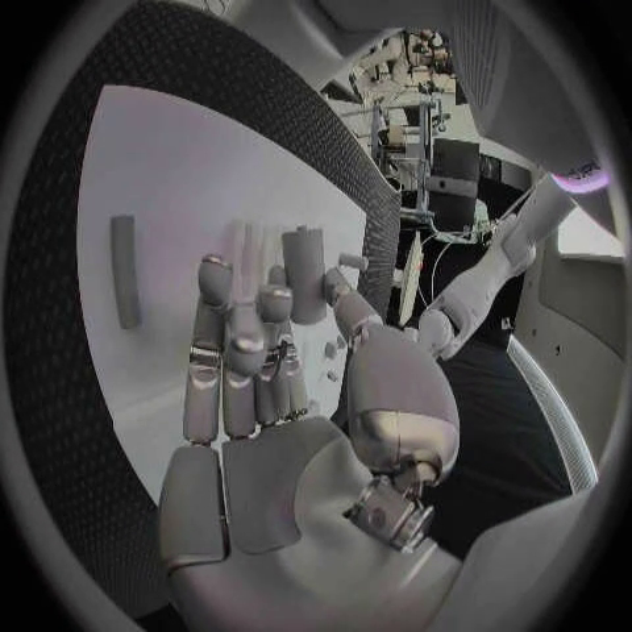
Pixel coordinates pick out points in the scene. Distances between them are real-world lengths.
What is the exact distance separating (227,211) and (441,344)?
446 mm

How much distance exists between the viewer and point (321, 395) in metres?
0.331

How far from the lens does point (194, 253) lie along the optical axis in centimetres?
10.7

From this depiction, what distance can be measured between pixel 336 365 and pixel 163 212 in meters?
0.338

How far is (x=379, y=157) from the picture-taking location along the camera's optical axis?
3.312 ft

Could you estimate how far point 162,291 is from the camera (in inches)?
3.71

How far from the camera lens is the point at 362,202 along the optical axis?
0.308 m

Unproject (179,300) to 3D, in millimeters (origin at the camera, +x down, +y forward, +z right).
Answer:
(-8, 106, -95)

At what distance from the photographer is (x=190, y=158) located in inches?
3.38

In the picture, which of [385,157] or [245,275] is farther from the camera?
[385,157]

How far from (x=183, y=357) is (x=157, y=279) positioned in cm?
5.2

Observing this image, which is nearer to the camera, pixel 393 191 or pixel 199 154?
pixel 199 154

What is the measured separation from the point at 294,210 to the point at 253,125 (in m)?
0.080

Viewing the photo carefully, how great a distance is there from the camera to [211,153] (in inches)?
3.78

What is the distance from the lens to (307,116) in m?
0.156

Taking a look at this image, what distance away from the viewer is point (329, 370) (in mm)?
303

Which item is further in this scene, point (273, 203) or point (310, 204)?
point (310, 204)

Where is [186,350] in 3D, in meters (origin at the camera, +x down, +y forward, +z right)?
(0.023, 0.117, -0.099)

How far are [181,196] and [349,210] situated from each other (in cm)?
24.4

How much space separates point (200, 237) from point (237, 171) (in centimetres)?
5.2

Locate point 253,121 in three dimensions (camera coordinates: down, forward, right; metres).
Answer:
(-0.134, 0.113, -0.051)

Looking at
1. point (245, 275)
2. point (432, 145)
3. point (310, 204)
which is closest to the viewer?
point (245, 275)

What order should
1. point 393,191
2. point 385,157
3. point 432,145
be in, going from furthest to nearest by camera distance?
point 385,157
point 432,145
point 393,191
